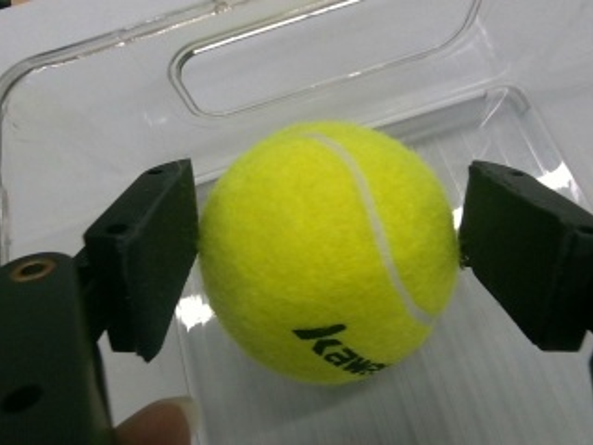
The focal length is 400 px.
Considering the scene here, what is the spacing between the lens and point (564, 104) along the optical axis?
0.15 metres

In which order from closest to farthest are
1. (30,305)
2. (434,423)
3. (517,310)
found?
(30,305)
(517,310)
(434,423)

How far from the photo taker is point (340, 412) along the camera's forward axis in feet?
0.40

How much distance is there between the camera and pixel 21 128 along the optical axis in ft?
0.60

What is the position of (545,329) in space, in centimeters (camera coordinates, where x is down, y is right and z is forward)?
(2.1, 5.0, 7.9)

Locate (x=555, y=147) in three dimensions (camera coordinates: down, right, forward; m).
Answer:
(-0.027, 0.092, 0.140)

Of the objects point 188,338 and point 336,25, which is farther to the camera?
point 336,25

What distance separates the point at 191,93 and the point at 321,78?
0.06 m

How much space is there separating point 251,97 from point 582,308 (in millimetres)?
136

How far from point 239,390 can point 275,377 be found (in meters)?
0.01

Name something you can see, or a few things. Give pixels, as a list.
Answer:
- ball [328, 251]

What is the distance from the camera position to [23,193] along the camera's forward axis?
172 mm

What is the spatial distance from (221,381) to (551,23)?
0.600ft

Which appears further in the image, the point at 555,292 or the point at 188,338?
the point at 188,338

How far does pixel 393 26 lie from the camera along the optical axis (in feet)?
0.55

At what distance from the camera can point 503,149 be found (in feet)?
0.47

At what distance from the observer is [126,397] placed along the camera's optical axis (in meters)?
0.13

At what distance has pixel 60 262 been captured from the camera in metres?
0.07
